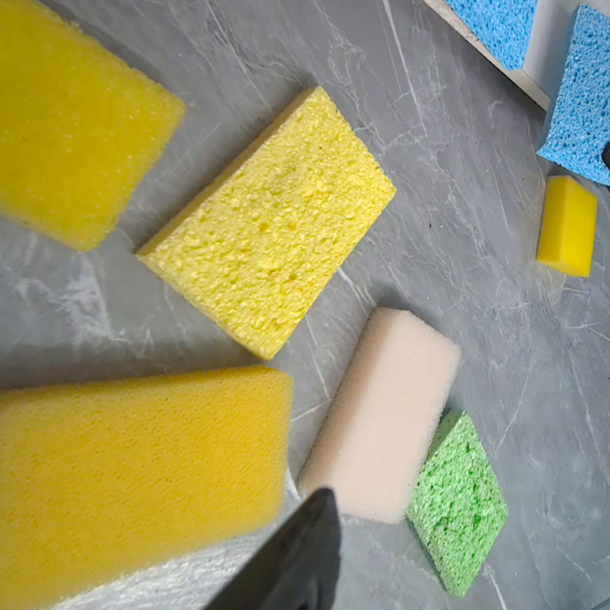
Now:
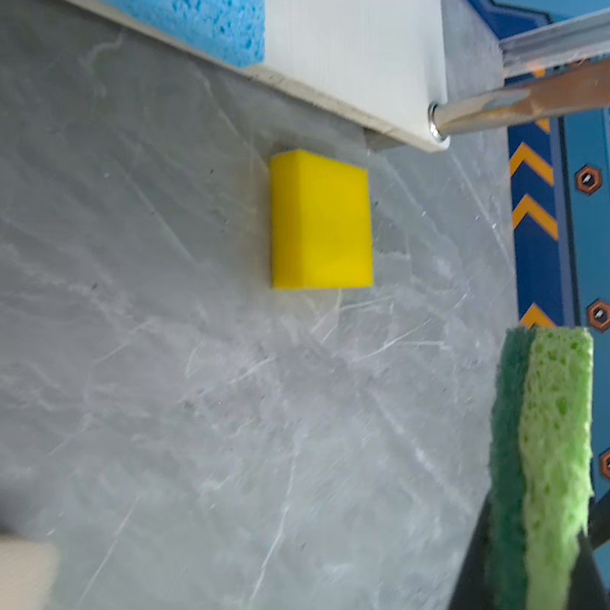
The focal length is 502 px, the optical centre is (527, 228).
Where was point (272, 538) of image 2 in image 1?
[511, 416]
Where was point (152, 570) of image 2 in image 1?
[468, 396]
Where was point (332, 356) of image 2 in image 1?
[555, 318]
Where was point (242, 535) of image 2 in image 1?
[501, 404]
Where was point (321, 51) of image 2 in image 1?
hidden
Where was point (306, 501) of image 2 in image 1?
[529, 405]
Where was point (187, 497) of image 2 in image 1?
[485, 364]
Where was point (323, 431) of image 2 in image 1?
[543, 365]
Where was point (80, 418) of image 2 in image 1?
[459, 295]
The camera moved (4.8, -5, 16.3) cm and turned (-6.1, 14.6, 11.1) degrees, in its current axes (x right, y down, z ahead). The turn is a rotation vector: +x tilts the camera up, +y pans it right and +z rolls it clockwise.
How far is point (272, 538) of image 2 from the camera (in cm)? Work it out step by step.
Match in image 1: (511, 416)
Lens distortion: small, but non-square pixels can throw off triangulation
Depth by eye ≈ 30.2 cm
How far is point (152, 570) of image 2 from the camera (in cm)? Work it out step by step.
Match in image 1: (468, 396)
Lens distortion: small, but non-square pixels can throw off triangulation
Depth by eye ≈ 23.9 cm
